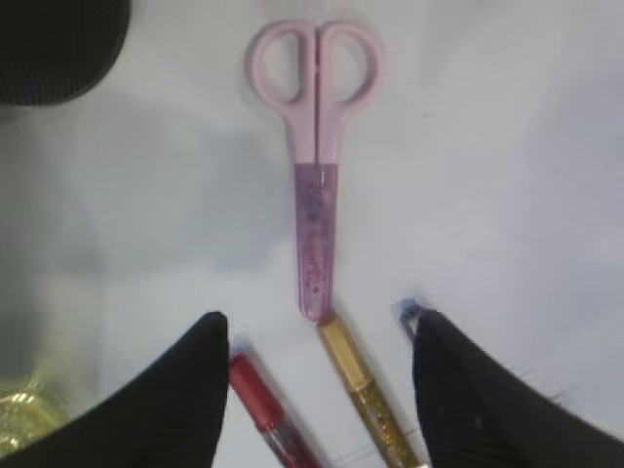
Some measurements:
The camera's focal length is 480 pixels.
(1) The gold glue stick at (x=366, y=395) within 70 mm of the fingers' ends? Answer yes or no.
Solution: No
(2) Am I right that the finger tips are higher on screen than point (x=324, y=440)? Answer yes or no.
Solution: Yes
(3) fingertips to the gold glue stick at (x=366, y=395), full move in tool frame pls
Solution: Right 20 mm; down 74 mm; forward 66 mm
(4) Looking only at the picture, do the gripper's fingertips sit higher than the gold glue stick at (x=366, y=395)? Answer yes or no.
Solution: Yes
